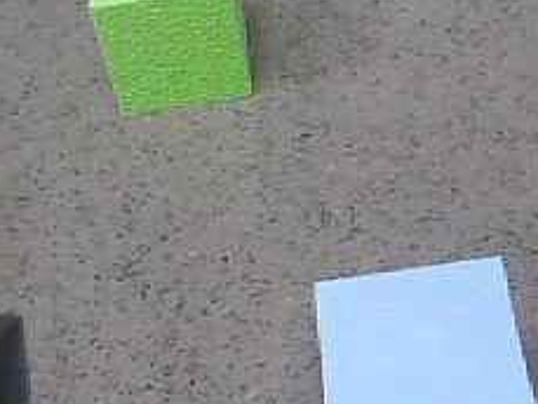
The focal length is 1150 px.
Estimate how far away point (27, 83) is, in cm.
55.6
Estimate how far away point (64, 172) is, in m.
0.503
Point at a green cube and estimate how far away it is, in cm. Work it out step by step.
Location: (163, 3)
Edge pixels: (98, 28), (241, 5)
Span in pixels = √((241 − 98)² + (28 − 5)²) = 145 px
Physical span ≈ 6.2 cm
Distance = focal length × physical span ÷ span in pixels = 1150 × 6.2 ÷ 145 = 49.2 cm
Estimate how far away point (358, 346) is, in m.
0.337
